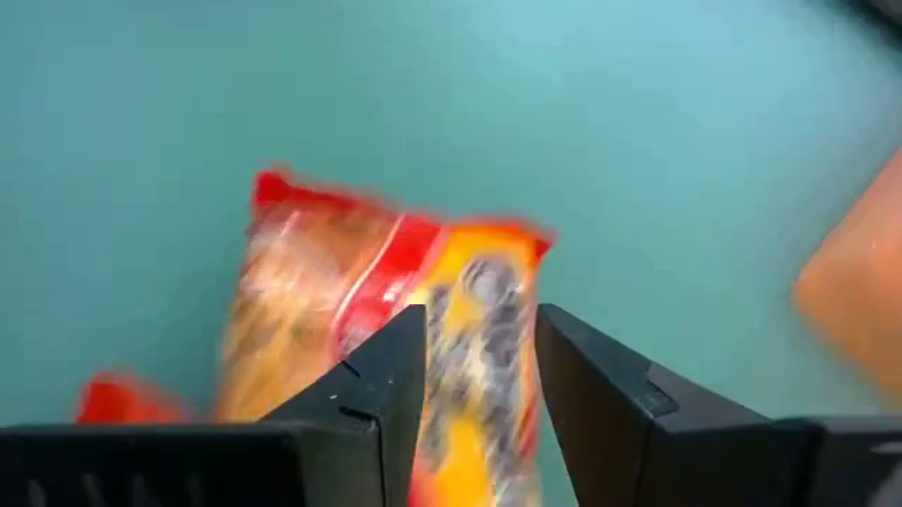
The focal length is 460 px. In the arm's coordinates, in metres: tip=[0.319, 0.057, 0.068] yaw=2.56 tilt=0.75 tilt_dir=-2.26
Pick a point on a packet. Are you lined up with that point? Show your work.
Packet: pixel (353, 282)
Going straight down, the gripper lands at: (470, 359)
Error right in the image ~ -0.039 m
Error up in the image ~ 0.023 m
Image right, in the arm's axes = (cos(yaw), sin(yaw)) = (cos(2.56), sin(2.56)) = (-0.836, 0.549)
Image up, in the arm's axes = (-sin(yaw), cos(yaw)) = (-0.549, -0.836)
Move = error right * image right + error up * image up = -0.039 * (-0.836, 0.549) + 0.023 * (-0.549, -0.836) = (0.020, -0.041) m
Target = tip + move = (0.319, 0.057) + (0.020, -0.041) = (0.339, 0.016) m
Length of the move = sqrt(0.020**2 + (-0.041)**2) = 0.046 m
Lined up (within 0.02 m)? 0.046 >= 0.02, so no
